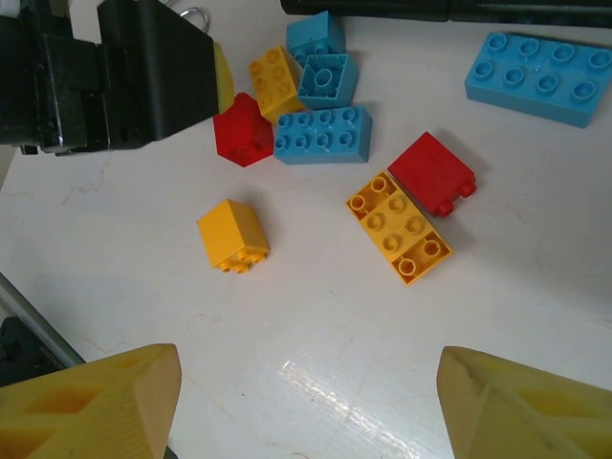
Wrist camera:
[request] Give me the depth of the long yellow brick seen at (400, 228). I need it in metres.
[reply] Approximately 0.212 metres.
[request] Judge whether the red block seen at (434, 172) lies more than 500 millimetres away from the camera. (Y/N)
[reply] N.
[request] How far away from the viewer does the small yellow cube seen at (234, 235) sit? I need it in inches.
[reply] Approximately 9.9 inches.
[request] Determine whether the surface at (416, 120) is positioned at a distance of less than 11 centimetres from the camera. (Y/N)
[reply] N.
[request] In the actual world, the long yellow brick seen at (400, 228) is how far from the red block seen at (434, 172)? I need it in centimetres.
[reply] Approximately 3.7 centimetres.
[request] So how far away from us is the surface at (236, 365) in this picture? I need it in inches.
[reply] Approximately 10.7 inches.
